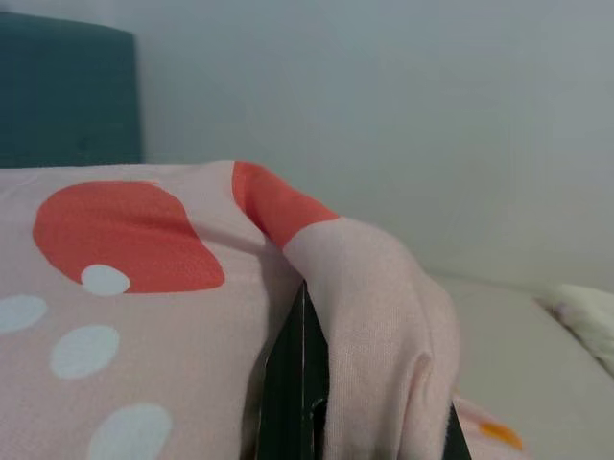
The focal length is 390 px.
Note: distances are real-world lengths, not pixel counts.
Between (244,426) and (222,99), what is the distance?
82.0 centimetres

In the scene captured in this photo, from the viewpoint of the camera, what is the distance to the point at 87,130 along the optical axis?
2.697ft

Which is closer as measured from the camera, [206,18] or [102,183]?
[102,183]

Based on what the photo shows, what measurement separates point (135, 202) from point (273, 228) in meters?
0.04

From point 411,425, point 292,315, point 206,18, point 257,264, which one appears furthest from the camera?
point 206,18

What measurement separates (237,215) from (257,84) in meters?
0.75

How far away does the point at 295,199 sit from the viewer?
0.11m

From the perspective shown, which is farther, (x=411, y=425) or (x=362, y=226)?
(x=362, y=226)

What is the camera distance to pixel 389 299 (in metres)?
0.07

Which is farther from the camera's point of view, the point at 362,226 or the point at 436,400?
the point at 362,226

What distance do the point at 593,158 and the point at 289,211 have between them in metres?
0.98

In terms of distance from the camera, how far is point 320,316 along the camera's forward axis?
79 millimetres

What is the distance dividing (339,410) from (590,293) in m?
0.94

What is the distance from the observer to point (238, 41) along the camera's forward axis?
0.78m

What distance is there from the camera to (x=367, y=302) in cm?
7.4

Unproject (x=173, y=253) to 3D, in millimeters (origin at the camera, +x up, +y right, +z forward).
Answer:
(-7, -35, 102)

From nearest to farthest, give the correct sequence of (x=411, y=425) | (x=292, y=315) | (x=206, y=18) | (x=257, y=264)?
(x=411, y=425), (x=292, y=315), (x=257, y=264), (x=206, y=18)

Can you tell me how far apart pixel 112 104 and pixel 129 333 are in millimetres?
880

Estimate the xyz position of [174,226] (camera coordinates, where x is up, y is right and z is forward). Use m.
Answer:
(0.000, -0.037, 0.109)

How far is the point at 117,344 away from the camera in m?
0.07

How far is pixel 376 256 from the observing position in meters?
0.08

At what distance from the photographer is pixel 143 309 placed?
0.08 metres

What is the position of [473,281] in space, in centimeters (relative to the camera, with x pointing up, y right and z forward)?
(-12.7, 39.4, 92.4)
